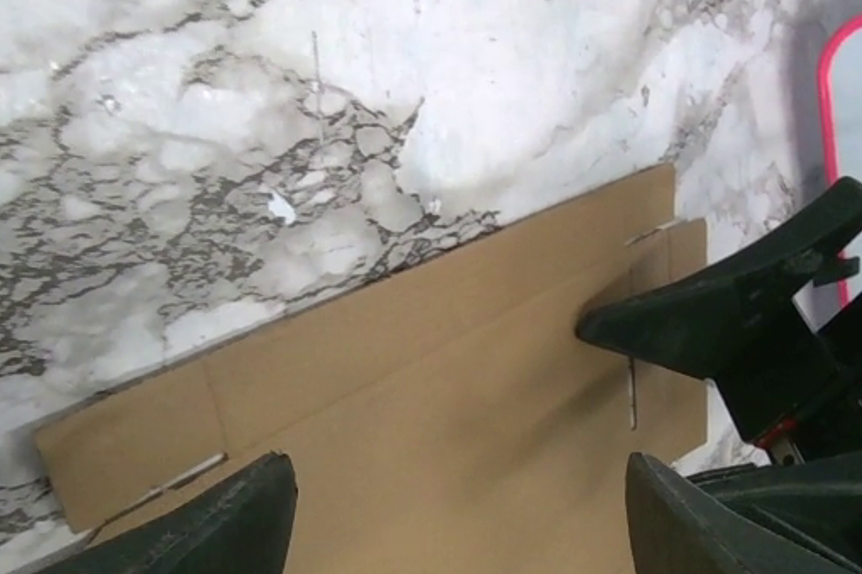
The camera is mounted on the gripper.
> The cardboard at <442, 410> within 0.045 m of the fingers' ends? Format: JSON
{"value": false}
